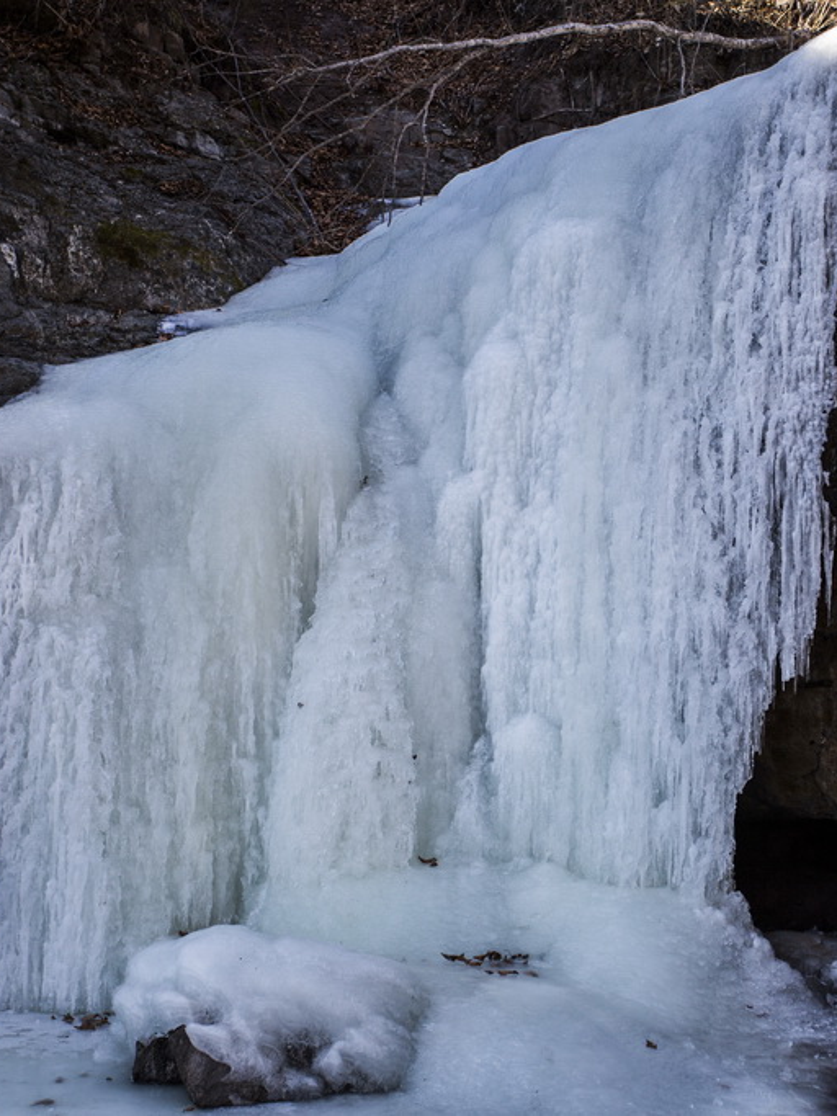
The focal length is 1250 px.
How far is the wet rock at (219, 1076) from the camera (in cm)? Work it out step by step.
Opposite edges: (169, 1031), (264, 1102)
Real span ≈ 38.6 cm
Apparent span = √((264 − 169)² + (1102 − 1031)²) = 119 px
Depth = focal length × real span ÷ apparent span = 1250 × 38.6 ÷ 119 = 405.5 cm
